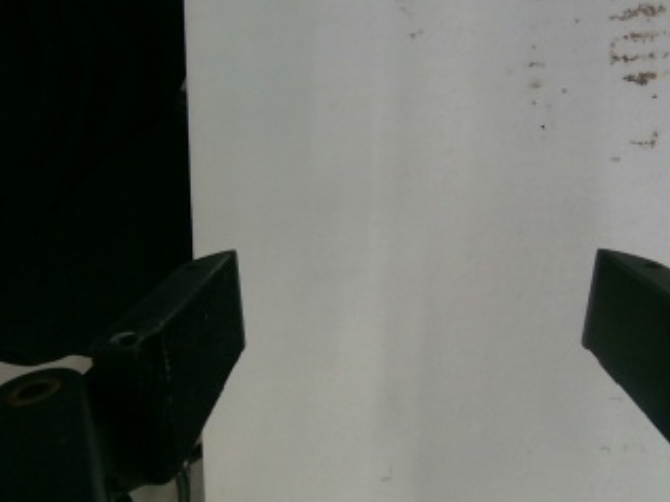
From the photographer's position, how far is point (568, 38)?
0.738ft

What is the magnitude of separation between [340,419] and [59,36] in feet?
1.05

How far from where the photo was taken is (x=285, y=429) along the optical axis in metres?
0.25

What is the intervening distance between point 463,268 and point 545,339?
0.06 m

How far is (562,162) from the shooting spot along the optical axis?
227mm

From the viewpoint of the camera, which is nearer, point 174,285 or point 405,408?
point 174,285

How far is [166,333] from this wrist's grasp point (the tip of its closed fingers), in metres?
0.06

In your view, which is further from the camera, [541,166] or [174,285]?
[541,166]

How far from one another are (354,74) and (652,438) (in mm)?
248

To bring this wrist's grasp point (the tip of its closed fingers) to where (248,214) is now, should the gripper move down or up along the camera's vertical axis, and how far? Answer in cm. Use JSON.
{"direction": "up", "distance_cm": 2.6}

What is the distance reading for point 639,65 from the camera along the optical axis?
22.2cm

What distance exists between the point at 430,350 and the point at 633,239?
121 millimetres

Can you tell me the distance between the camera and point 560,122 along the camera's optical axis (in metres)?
0.23

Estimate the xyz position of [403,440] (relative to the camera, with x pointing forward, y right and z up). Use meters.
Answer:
(0.240, 0.037, -0.101)

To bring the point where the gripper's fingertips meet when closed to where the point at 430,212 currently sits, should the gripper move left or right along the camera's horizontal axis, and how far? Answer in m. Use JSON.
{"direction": "right", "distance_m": 0.032}

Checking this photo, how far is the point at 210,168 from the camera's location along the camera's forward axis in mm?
246

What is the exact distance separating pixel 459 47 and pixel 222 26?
0.409 ft

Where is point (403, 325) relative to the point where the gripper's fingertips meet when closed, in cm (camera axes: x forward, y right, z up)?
(12.7, 1.8, -3.3)

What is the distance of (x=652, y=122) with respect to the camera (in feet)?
0.73

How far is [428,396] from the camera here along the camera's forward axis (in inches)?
9.36

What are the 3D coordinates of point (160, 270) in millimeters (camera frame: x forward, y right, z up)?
(377, -139, -16)

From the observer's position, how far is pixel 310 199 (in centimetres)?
24.1

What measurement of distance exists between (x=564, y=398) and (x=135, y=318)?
0.23 meters

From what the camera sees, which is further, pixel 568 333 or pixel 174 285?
pixel 568 333

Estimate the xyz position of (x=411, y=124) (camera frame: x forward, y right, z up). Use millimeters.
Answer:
(235, 40, 66)
